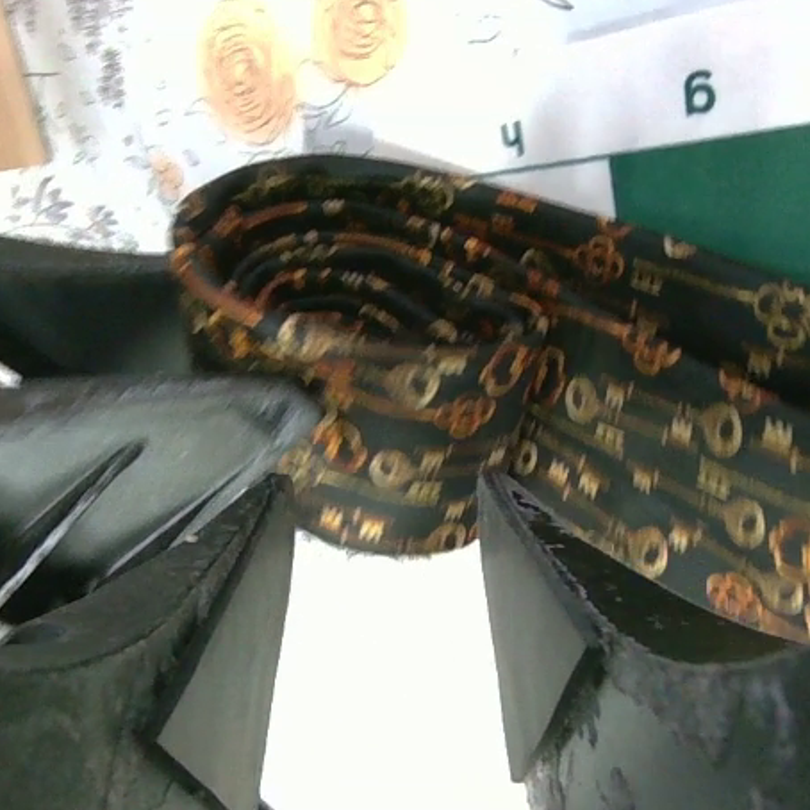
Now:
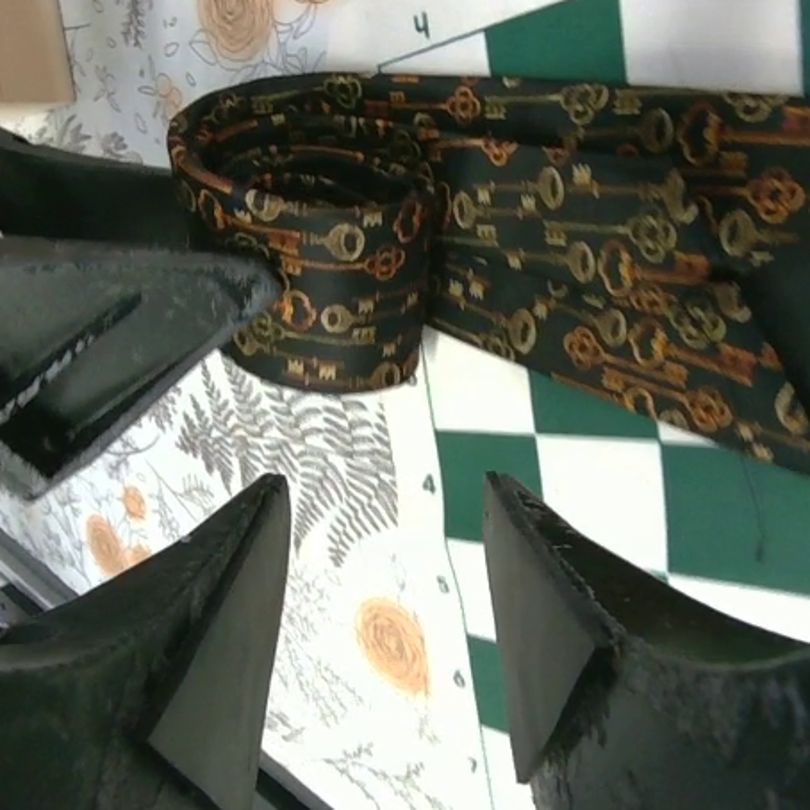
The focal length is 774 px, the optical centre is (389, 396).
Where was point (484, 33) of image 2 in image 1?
[609, 161]
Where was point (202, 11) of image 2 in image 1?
[201, 76]
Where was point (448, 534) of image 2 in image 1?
hidden
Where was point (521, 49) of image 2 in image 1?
[668, 193]
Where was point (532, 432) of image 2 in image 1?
hidden
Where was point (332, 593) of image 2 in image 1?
[391, 738]
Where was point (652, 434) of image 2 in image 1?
out of view
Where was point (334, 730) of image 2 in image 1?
out of view
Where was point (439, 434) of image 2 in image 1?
hidden
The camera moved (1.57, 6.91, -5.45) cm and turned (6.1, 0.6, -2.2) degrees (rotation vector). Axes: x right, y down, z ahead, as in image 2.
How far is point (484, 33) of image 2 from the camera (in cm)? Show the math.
In image 1: (609, 161)
Lens distortion: small
With the camera's turn undone = (609, 161) rotated by (-6.1, -0.6, 2.2) degrees = (602, 257)
Disparity in y = 257 - 33 = 224 px
Pixels from centre = 257 - 396 = -139 px
Depth = (focal length * move down - pixels from centre * move ahead) / disparity = (774 * 6.91 - (-139) * (-5.45)) / 224 = (5348.34 - 757.55) / 224 = 4590.79 / 224 = 20.5 cm
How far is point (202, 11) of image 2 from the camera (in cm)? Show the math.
In image 1: (201, 76)
Lens distortion: small
With the camera's turn undone = (201, 76) rotated by (-6.1, -0.6, 2.2) degrees = (210, 161)
Disparity in y = 161 - 11 = 150 px
Pixels from centre = 161 - 396 = -235 px
Depth = (focal length * move down - pixels from centre * move ahead) / disparity = (774 * 6.91 - (-235) * (-5.45)) / 150 = (5348.34 - 1280.75) / 150 = 4067.59 / 150 = 27.1 cm
